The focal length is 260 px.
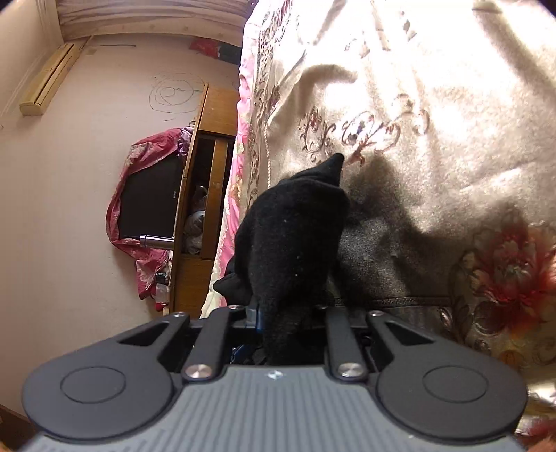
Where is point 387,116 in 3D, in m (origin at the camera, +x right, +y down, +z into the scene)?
(0.075, -0.078, 0.150)

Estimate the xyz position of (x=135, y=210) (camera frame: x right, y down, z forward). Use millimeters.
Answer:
(-877, -138, 1453)

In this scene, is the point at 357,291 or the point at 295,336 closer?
the point at 295,336

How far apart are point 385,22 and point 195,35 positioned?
2387 millimetres

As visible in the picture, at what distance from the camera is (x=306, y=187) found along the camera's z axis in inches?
3.88

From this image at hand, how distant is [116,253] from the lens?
4.739 ft

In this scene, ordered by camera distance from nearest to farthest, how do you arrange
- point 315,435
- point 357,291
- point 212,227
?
1. point 315,435
2. point 357,291
3. point 212,227

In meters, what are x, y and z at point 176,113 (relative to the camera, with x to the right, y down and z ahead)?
(-0.800, -0.962, 1.831)

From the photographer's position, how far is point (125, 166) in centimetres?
144.2

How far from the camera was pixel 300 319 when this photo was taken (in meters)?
0.091

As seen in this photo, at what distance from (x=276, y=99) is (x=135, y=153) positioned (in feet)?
4.878

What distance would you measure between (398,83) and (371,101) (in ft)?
0.093

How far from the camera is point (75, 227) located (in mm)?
1356

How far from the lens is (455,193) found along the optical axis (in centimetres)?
10.1

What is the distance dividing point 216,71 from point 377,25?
2.410 m

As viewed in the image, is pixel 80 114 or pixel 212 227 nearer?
pixel 212 227

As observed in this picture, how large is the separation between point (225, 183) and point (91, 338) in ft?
4.351

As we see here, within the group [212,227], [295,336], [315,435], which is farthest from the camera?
[212,227]

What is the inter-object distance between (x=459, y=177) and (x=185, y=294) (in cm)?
119.0

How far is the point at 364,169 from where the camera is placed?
170 mm

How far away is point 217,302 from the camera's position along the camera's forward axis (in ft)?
2.163

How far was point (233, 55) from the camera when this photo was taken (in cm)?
199.9
